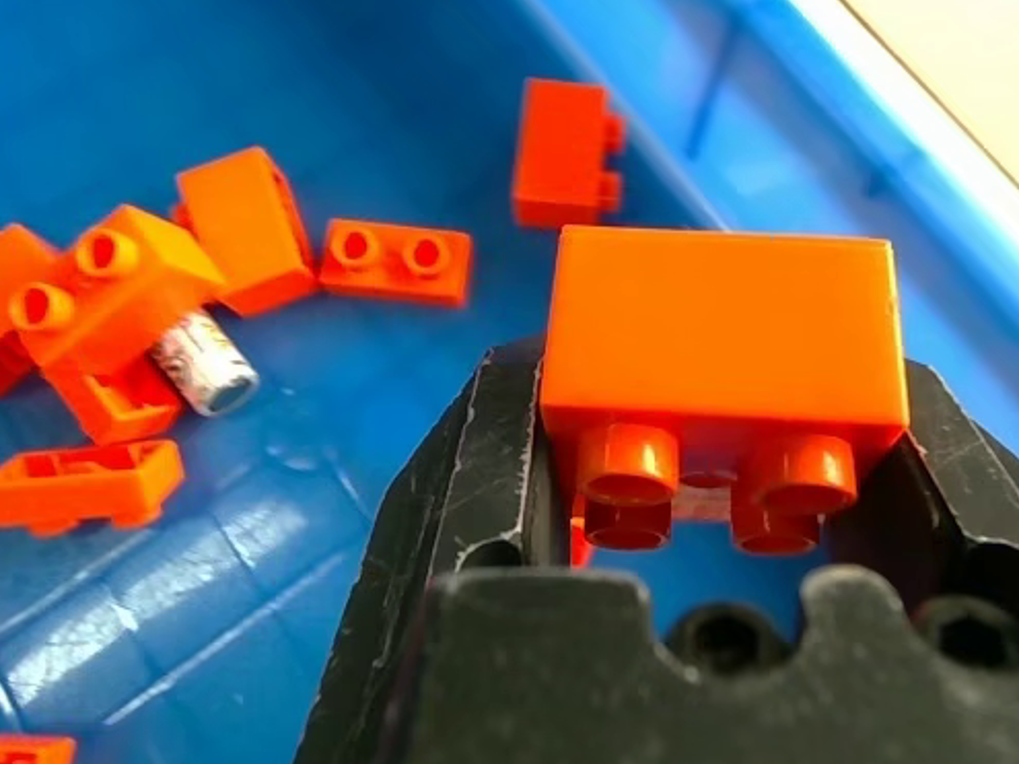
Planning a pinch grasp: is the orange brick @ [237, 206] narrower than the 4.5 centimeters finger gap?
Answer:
yes
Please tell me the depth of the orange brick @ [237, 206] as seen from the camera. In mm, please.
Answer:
about 170 millimeters
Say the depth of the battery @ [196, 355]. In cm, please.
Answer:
about 16.3 centimeters
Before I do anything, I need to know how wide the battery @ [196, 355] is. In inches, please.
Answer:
about 0.5 inches
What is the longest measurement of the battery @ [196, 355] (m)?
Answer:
about 0.020 meters
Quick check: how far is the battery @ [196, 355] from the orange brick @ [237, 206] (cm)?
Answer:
about 3.2 centimeters
